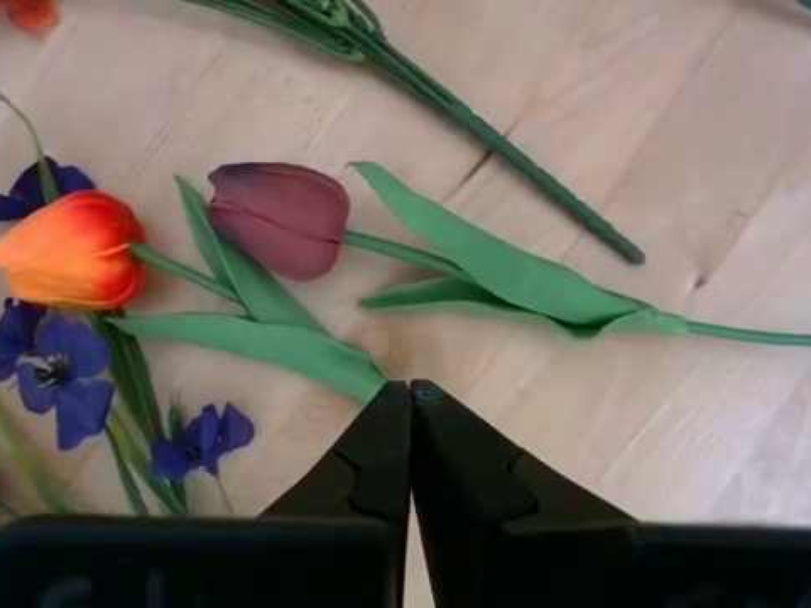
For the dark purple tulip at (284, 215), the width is 4 cm.
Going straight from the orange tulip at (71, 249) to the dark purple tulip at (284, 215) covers 6 cm.
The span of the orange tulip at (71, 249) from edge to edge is 4 cm.
